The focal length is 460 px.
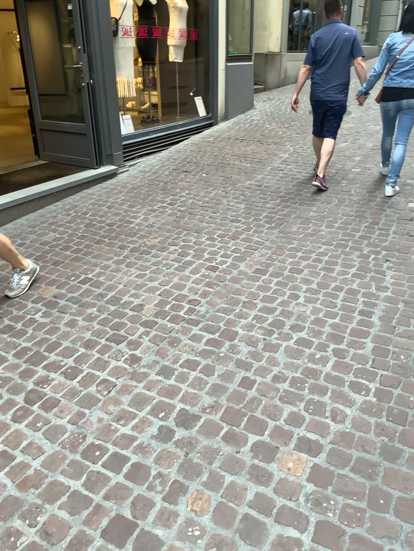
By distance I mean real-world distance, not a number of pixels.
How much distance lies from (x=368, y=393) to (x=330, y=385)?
0.58 ft

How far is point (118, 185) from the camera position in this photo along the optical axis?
4.98 metres

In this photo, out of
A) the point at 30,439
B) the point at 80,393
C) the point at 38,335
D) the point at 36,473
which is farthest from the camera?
the point at 38,335

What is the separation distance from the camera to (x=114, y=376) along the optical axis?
232 cm

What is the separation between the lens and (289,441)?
6.23 ft

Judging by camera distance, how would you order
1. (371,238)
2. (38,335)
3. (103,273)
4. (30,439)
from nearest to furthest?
(30,439) → (38,335) → (103,273) → (371,238)

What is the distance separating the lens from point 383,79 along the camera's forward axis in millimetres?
4082

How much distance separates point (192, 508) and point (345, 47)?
4126mm

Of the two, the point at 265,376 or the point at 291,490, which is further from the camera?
the point at 265,376

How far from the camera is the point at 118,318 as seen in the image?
277 cm

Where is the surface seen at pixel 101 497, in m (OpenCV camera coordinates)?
(-0.39, 0.85, 1.71)

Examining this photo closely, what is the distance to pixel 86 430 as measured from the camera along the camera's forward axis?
6.61 ft

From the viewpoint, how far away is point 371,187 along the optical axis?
463 centimetres

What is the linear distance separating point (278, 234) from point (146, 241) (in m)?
1.07

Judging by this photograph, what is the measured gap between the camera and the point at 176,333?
2617 mm

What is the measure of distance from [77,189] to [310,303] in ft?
10.0

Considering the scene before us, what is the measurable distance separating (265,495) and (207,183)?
3.71 m

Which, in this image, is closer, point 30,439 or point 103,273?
point 30,439

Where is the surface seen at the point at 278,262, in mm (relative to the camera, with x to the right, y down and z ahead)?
(519, -50, 3301)

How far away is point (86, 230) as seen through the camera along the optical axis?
3934 mm

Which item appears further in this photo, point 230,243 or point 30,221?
point 30,221

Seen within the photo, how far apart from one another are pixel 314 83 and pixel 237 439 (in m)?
3.65

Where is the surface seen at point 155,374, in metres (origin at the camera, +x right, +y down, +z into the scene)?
(-0.26, 0.53, 2.32)
